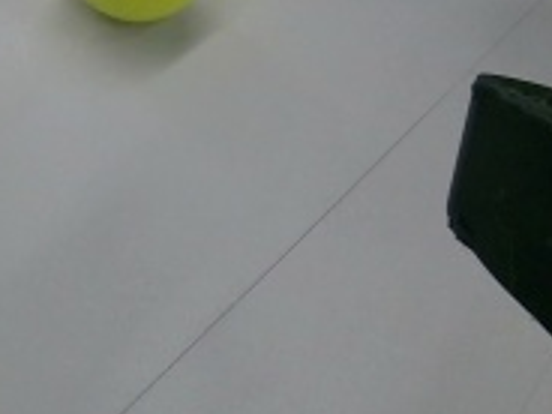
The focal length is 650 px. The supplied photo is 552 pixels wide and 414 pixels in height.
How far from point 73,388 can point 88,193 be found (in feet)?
0.239

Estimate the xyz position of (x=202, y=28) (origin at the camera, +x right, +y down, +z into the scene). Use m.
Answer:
(-0.035, -0.084, 0.302)

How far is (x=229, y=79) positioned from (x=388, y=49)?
8.9 centimetres

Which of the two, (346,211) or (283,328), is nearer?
(283,328)

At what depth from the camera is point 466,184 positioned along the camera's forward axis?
0.104 metres

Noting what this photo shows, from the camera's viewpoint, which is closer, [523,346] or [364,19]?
[523,346]

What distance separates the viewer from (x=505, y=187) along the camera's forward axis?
97 millimetres

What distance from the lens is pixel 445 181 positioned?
0.292m

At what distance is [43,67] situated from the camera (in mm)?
261

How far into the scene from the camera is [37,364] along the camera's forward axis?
194 mm

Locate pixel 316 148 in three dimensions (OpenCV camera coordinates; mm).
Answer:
(16, -25, 281)

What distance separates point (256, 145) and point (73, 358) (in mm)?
117

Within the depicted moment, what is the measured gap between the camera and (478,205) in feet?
0.334

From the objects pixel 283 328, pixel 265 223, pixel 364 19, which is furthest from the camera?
pixel 364 19

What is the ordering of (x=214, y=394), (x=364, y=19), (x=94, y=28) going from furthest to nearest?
1. (x=364, y=19)
2. (x=94, y=28)
3. (x=214, y=394)

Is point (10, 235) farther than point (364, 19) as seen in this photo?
No

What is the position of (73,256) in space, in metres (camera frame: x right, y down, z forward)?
(-0.070, 0.017, 0.218)

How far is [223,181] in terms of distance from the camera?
0.841ft

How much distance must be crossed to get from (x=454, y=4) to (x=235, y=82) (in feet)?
0.487

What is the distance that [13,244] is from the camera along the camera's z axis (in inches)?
8.37

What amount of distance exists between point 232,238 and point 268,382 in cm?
5.3

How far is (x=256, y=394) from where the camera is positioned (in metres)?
0.214

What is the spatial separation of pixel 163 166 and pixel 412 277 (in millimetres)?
102
